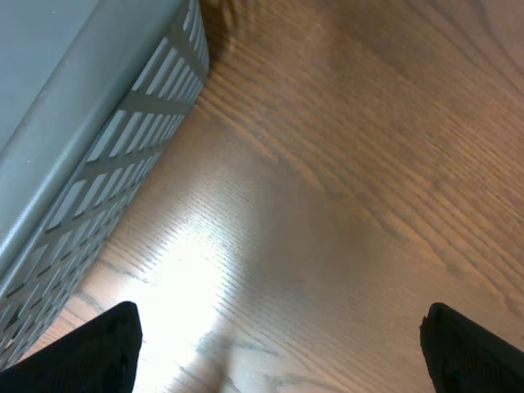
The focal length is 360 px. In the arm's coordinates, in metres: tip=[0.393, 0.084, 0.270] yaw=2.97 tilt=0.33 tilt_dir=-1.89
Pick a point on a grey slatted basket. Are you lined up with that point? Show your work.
Grey slatted basket: at (36, 130)
Spot straight below the gripper: (264, 193)
Offset right in the picture ≈ -0.073 m
Offset up in the picture ≈ 0.051 m
Picture right, in the arm's axes = (cos(yaw), sin(yaw)) = (cos(2.97), sin(2.97)) = (-0.985, 0.171)
Picture up, in the arm's axes = (-sin(yaw), cos(yaw)) = (-0.171, -0.985)
Move = offset right × picture right + offset up × picture up = -0.073 × (-0.985, 0.171) + 0.051 × (-0.171, -0.985) = (0.063, -0.063) m
New position = tip + move = (0.393, 0.084) + (0.063, -0.063) = (0.456, 0.021) m
Length of the move = √(0.063² + (-0.063)²) = 0.089 m
Lined up (within 0.02 m)? 0.089 ≥ 0.02, so no
